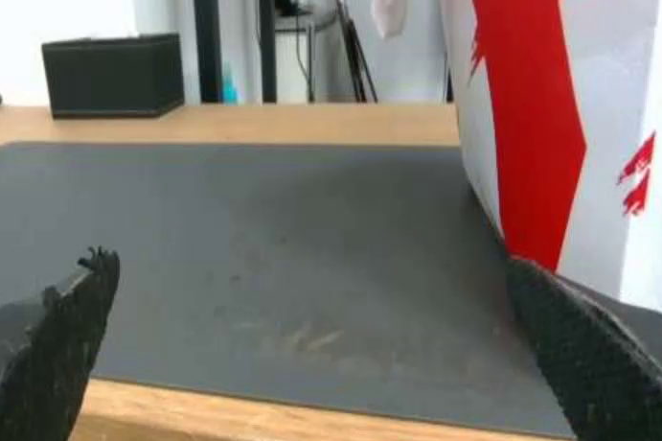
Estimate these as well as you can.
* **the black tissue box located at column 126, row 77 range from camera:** 76.2 centimeters
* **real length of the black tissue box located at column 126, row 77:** 22.5 centimeters
